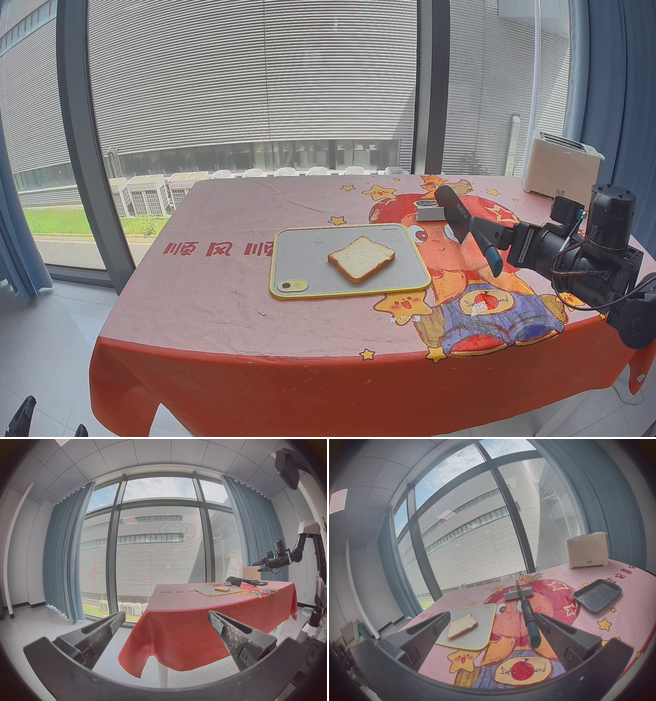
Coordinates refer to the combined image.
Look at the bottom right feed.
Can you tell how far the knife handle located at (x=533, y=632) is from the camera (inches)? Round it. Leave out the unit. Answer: 5
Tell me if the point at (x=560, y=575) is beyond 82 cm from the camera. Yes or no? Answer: No.
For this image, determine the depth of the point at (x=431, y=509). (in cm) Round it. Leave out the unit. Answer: 94
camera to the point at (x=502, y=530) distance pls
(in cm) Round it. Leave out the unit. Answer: 84
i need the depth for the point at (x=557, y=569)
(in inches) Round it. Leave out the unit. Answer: 17
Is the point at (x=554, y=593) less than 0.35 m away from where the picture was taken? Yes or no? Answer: Yes.
